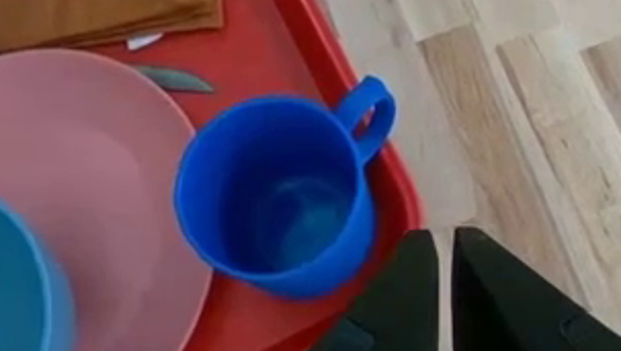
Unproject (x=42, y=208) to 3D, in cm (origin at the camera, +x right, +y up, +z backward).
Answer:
(-15.9, -1.9, -41.5)

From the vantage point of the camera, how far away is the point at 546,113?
38.5 cm

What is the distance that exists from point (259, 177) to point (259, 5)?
134 millimetres

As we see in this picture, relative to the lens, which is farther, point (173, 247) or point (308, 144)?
point (173, 247)

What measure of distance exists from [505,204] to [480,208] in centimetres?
1.4

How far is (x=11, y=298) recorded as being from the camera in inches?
15.16

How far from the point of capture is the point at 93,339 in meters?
0.380

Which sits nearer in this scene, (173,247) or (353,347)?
(353,347)

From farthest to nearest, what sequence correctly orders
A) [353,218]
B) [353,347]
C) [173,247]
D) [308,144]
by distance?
1. [173,247]
2. [308,144]
3. [353,218]
4. [353,347]

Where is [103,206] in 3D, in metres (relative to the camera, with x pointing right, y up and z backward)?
(-0.121, -0.018, -0.409)

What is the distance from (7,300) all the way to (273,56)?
0.678ft

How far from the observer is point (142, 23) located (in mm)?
437

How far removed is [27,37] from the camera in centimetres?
45.3

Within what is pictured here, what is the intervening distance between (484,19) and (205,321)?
24.6 cm

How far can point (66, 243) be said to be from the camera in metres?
0.405

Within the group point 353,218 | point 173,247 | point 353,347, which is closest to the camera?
point 353,347

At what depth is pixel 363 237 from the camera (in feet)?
1.118

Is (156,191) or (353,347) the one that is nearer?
(353,347)

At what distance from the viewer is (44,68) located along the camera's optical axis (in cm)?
42.9

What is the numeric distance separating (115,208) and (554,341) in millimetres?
367

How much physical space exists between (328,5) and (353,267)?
0.594ft

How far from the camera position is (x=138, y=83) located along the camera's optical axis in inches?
16.26

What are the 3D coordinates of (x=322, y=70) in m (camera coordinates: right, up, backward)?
(0.008, 0.062, -0.397)
